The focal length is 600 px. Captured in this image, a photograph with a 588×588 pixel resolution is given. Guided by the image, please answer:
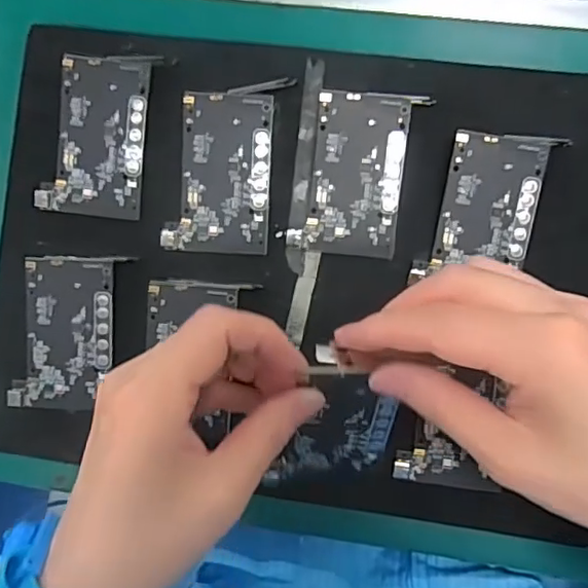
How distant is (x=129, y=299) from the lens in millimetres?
339

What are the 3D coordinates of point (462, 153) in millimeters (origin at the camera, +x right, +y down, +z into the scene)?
(88, -73, 314)

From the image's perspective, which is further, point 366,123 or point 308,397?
point 366,123

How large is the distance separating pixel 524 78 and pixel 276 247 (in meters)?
0.162

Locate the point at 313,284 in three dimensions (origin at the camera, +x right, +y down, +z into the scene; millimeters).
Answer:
(11, -5, 337)

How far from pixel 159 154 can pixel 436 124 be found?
0.152 metres

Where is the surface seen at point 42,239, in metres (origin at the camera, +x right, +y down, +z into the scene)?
(-0.146, -0.032, 0.351)

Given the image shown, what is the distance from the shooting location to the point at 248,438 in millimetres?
240

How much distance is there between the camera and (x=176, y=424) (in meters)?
0.219

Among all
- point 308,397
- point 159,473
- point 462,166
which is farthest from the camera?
point 462,166

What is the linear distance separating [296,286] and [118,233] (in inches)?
4.17

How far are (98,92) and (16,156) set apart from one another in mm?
65

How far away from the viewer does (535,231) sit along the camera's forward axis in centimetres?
31.7

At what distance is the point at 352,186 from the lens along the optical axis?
1.069 ft

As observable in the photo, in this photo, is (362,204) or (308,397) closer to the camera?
(308,397)

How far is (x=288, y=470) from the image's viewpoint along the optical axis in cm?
30.0

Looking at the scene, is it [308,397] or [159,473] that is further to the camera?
[308,397]

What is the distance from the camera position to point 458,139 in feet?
1.027

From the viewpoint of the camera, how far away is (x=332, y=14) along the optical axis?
356mm

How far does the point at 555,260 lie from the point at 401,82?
125mm

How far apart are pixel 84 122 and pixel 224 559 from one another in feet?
0.856

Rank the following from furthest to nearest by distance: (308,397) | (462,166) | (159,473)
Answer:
(462,166)
(308,397)
(159,473)

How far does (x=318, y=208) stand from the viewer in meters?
0.328
